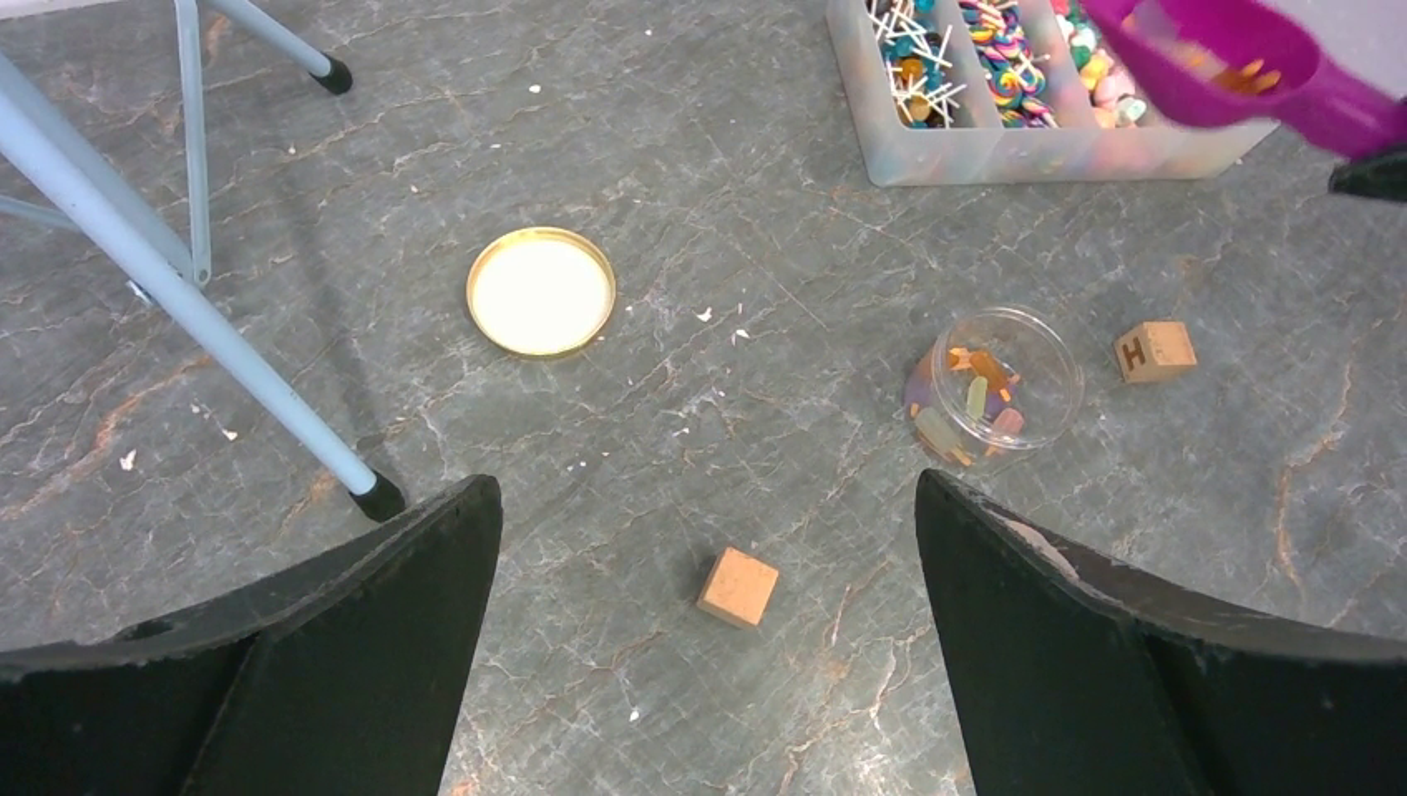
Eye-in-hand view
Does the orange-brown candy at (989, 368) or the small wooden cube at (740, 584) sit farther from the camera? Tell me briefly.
Looks like the orange-brown candy.

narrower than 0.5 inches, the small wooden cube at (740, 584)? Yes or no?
No.

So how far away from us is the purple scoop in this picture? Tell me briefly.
Around 12.0 inches.

